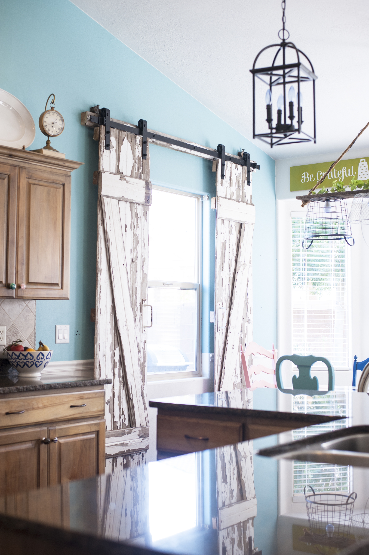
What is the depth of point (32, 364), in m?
2.95
